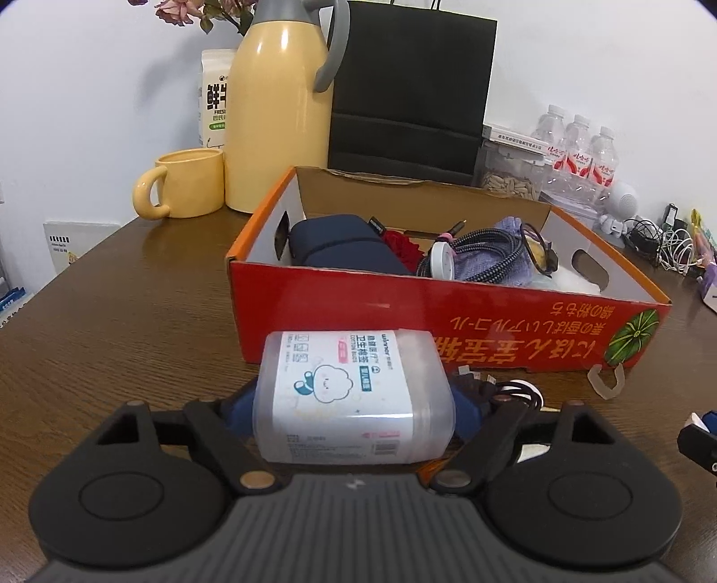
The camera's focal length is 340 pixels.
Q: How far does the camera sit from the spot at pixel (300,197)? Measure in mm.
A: 361 mm
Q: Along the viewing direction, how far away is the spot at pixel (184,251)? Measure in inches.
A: 12.2 in
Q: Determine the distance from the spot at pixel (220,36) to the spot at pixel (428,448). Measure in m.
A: 0.745 m
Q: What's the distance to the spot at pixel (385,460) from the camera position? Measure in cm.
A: 12.8 cm
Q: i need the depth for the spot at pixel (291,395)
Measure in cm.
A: 12.5 cm
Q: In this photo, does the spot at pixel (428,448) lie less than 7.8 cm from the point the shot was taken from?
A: No
